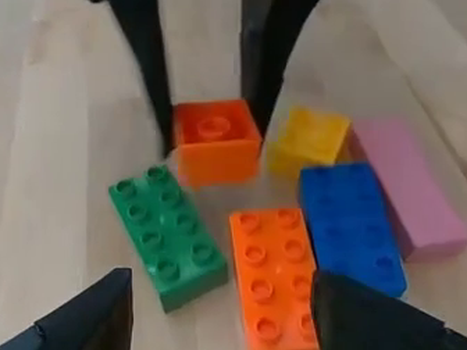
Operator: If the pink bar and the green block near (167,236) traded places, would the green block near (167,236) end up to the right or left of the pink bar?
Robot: Right
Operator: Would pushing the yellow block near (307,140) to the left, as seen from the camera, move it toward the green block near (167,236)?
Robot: Yes
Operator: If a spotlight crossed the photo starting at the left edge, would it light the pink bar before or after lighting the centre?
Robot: After
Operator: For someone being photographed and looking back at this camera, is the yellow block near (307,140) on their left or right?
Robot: Left
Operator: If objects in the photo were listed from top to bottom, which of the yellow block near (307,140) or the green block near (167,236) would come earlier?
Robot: The yellow block
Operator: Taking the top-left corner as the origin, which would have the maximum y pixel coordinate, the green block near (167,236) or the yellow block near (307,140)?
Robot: The green block
